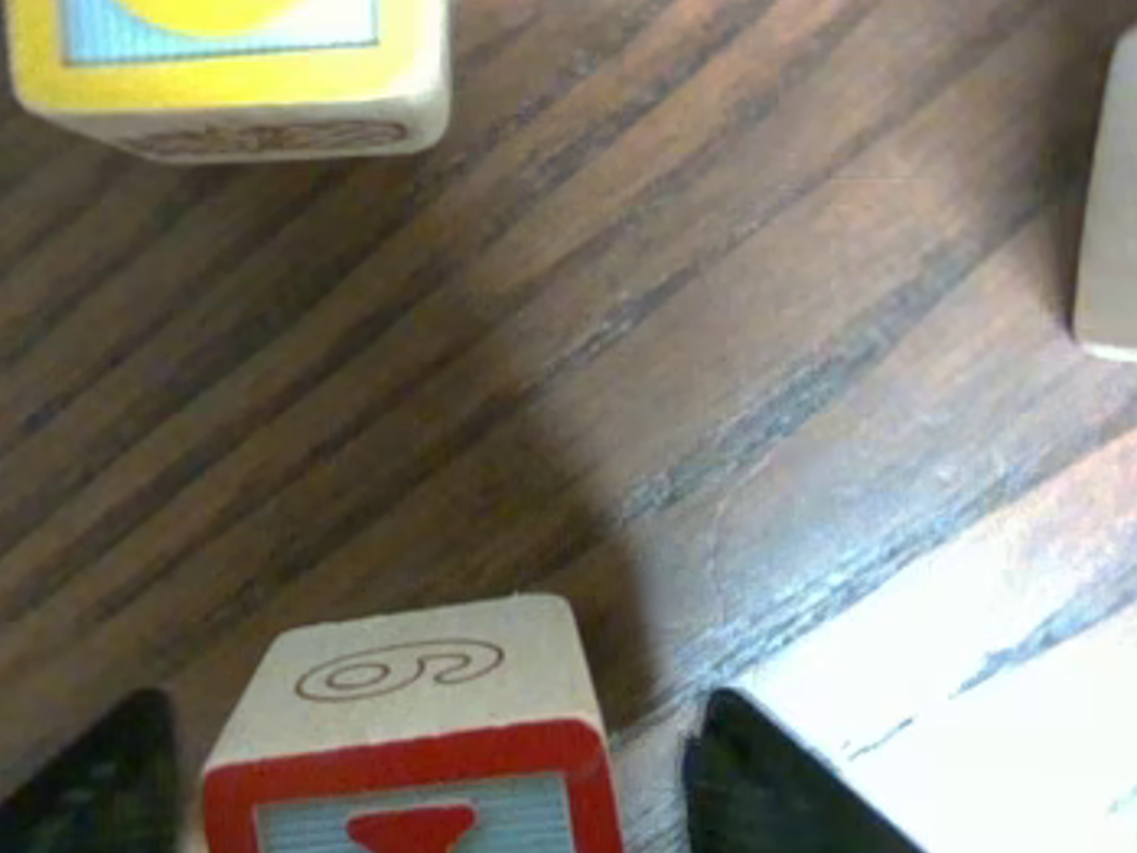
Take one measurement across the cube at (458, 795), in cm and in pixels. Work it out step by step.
Physical span ≈ 2.9 cm
Endpoints: (206, 832), (608, 773)
Span in the image = √((608 - 206)² + (832 - 773)²) = 406 px
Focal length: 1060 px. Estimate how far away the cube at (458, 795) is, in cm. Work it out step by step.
Distance from the camera = focal length × physical span / span in the image = 1060 × 2.9 / 406 = 7.6 cm
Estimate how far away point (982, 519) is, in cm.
10.2
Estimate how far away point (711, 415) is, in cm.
10.3
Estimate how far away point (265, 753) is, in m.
0.07
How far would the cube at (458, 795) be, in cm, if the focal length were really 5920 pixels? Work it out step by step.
Distance from the camera = focal length × physical span / span in the image = 5920 × 2.9 / 406 = 42.3 cm
